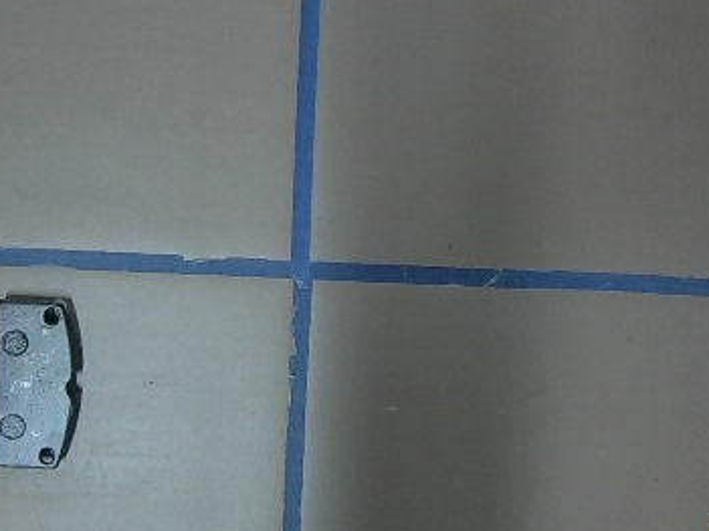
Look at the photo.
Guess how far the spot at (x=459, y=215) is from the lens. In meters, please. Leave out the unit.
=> 0.500
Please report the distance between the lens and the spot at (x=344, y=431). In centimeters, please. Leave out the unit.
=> 50.9
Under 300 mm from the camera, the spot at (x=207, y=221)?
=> No
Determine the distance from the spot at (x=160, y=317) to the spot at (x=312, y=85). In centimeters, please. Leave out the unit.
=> 14.7
